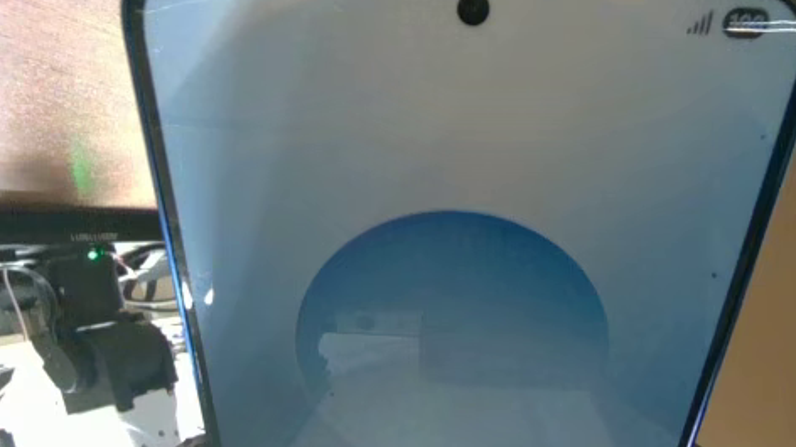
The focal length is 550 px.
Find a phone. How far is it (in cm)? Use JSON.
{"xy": [467, 154], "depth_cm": 6.5}
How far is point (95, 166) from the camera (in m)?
0.379
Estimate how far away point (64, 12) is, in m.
0.218
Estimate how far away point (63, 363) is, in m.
0.455
